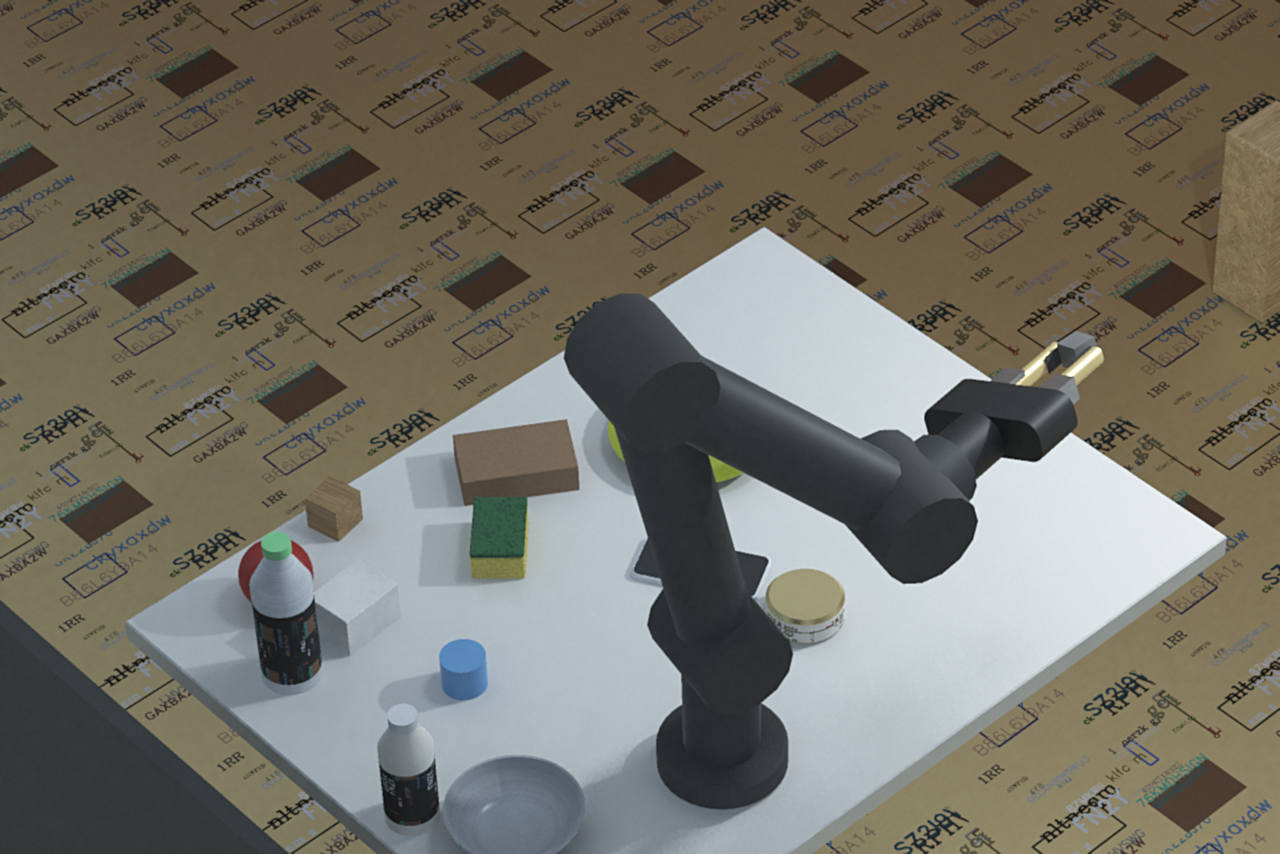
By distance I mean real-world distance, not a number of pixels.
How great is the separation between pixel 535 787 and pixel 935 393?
0.742m

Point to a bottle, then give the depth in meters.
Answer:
[285, 619], 4.218 meters

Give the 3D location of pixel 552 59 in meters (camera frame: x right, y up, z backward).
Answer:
(-0.137, 0.574, -6.379)

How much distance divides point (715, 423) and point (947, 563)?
294 millimetres

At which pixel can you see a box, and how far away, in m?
(516, 461), 4.494 m

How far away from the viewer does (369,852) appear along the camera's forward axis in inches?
204.14

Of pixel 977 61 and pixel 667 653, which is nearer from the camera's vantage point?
pixel 667 653

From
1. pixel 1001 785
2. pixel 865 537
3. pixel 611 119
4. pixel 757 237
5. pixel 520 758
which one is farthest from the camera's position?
pixel 611 119

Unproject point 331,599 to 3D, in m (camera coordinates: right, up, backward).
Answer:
(-0.327, -0.183, -4.325)

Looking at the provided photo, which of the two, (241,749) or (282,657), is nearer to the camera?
(282,657)

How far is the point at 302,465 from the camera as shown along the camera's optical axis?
5715 millimetres

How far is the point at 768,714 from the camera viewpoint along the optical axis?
4206mm

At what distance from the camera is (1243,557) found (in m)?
5.528

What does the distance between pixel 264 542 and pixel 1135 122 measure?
2405 mm

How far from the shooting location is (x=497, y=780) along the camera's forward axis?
4.173 m

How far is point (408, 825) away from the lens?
13.563 feet

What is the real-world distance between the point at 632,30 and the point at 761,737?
243.8cm

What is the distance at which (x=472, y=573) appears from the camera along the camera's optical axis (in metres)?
4.406

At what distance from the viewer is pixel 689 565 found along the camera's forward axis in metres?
3.935
